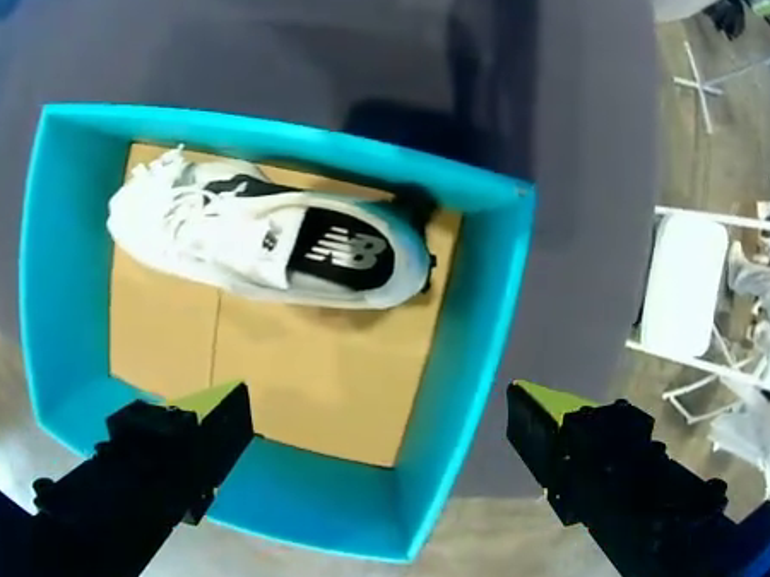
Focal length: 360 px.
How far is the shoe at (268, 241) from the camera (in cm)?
23.5
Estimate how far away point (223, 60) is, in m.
0.32
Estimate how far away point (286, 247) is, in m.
0.22
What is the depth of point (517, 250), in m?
0.19
